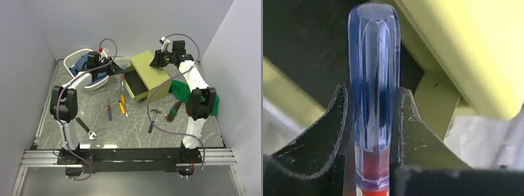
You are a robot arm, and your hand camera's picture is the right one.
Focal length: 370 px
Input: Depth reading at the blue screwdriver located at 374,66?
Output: 12.0 cm
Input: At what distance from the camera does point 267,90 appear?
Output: 18.7 cm
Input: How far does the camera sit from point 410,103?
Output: 12.1 cm
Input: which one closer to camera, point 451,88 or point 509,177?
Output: point 509,177
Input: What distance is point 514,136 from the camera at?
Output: 80.5 cm
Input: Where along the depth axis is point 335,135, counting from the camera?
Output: 9.5 cm
